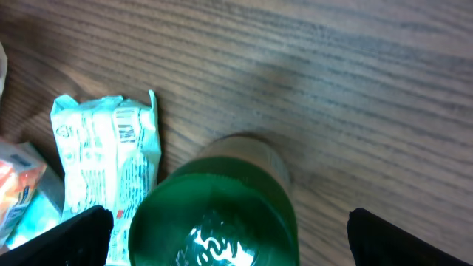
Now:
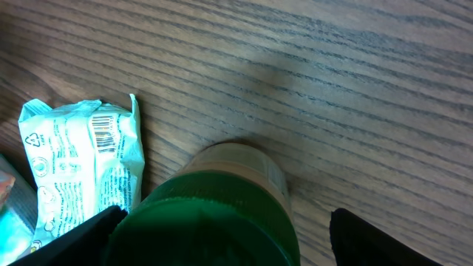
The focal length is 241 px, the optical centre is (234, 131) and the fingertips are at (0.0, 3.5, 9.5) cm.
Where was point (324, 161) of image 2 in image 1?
[325, 154]
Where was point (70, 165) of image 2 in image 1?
[95, 155]
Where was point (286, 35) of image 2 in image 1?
[291, 39]
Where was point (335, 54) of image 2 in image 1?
[336, 56]
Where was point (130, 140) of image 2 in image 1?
[149, 132]
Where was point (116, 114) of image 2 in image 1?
[137, 108]
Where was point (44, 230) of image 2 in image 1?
[71, 213]
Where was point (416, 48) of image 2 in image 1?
[410, 51]
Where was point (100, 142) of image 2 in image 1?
[123, 134]
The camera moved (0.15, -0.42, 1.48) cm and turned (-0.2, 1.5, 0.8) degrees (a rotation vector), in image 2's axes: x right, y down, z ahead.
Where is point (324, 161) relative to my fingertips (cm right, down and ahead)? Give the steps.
Same point in image 1: (325, 154)
Lens distortion: small
Corrected for the turn = (325, 154) rotated by (0.2, -1.5, -0.8) degrees = (318, 152)
Parallax in y = 152 - 161 = -9 px, too small to triangulate
Estimated depth: about 14.3 cm
Right of the camera = (x - centre x) * depth / focal length = (324 - 234) * 14.3 / 241 = 5.3 cm
Down from the camera = (y - centre y) * depth / focal length = (161 - 131) * 14.3 / 241 = 1.8 cm
From the fingertips = (right, down, depth) - fingertips = (5.3, 1.8, 14.3) - (0.0, 3.5, 9.5) = (5.3, -1.7, 4.8) cm
Between the fingers? no
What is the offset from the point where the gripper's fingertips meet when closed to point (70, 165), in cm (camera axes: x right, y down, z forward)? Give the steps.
Same point in image 1: (95, 155)
Lens distortion: small
Corrected for the turn = (95, 155) rotated by (0.2, -1.5, -0.8) degrees = (87, 157)
Parallax in x = 87 - 70 = 17 px
Pixels from centre = 87 - 234 = -147 px
Depth = (focal length * move right - pixels from centre * move ahead) / parallax = (241 * 0.15 - (-147) * 1.48) / 17 = (36.15 - (-217.56)) / 17 = 253.71 / 17 = 14.9 cm
Right of the camera: about -10.3 cm
Down from the camera: about 2.1 cm
From the fingertips = (right, down, depth) - fingertips = (-10.3, 2.1, 14.9) - (0.0, 3.5, 9.5) = (-10.3, -1.4, 5.4) cm
Between the fingers? no
